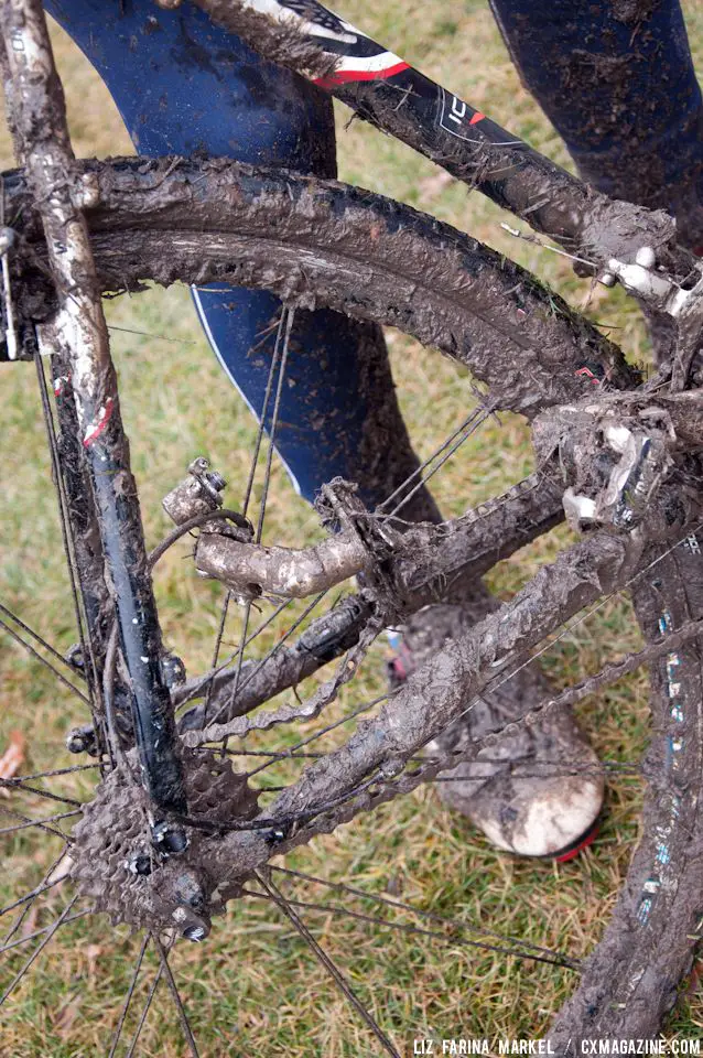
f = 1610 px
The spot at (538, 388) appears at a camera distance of 91 centimeters.
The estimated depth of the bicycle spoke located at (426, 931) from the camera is 94 centimeters.
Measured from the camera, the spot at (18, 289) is 79 centimeters away.
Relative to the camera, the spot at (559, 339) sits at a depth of 90 centimeters.
